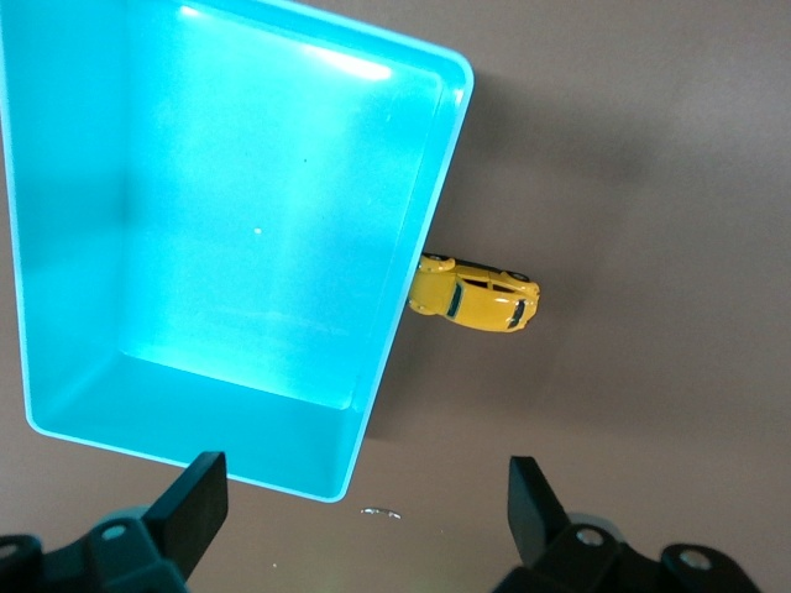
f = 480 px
Please find the distance between the car at 475,294 and the gripper's fingertips. Write numbers in words.
twenty-two centimetres
What's the lateral misalignment of the bin at 278,222 relative to the jaws? Write numbers in words.
left nine centimetres
From the gripper's perspective, how far above or below its aim is the bin at 278,222? Write numbers in words.
up eleven centimetres
